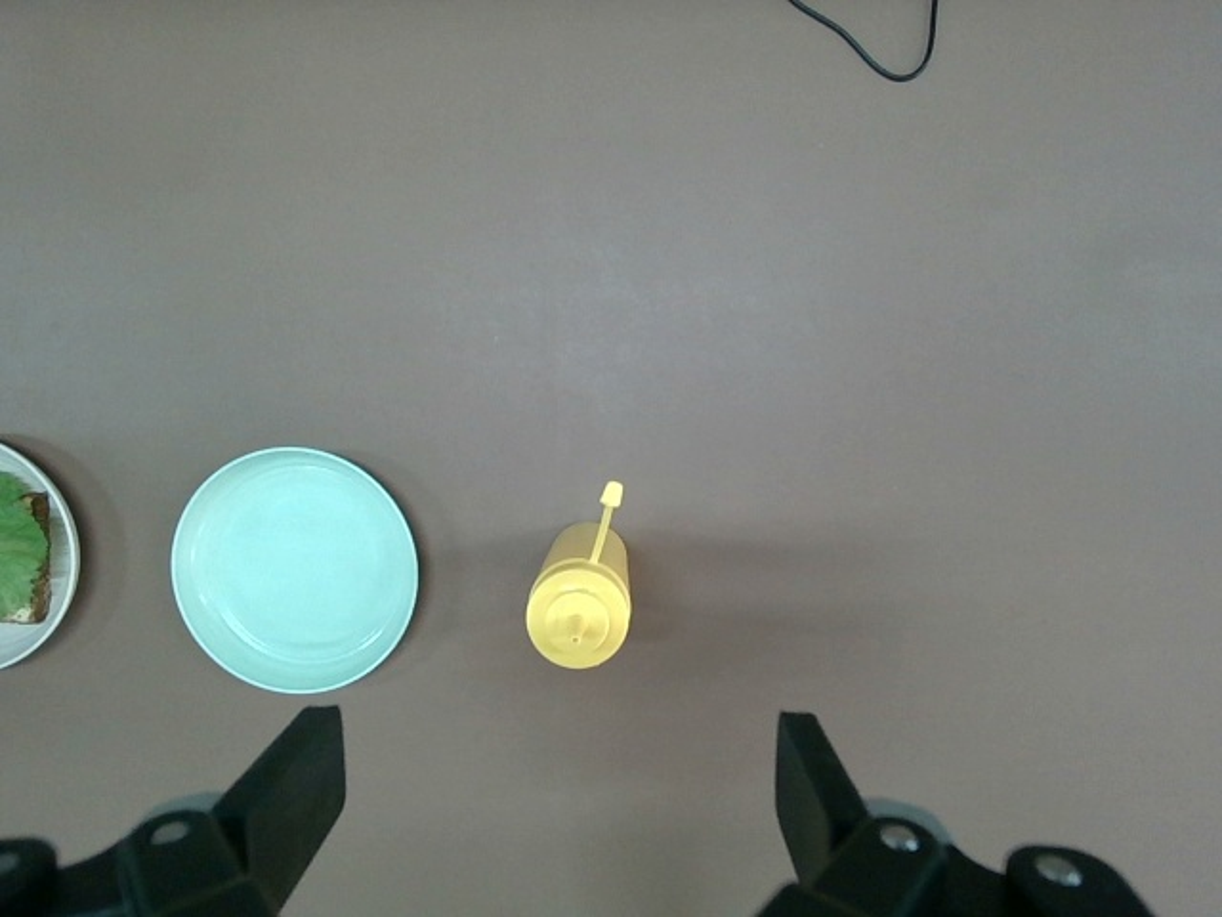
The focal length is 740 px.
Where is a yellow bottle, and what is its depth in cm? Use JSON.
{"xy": [579, 610], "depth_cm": 43.0}
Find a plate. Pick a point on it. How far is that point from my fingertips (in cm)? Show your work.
Where the fingertips would meet: pixel (566, 730), depth ≈ 16.4 cm
Plate: pixel (294, 568), depth ≈ 60.2 cm
Ahead = object depth − fingertip depth = 60.2 − 16.4 = 43.8 cm
Right of the fingertips ≈ -25.1 cm
Down from the fingertips ≈ 2.7 cm
Distance = √(ahead² + right² + down²) = √(43.8² + (-25.1)² + 2.7²) = 50.6 cm
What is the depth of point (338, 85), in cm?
57.8
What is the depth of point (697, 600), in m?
0.602
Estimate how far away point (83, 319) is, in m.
0.597
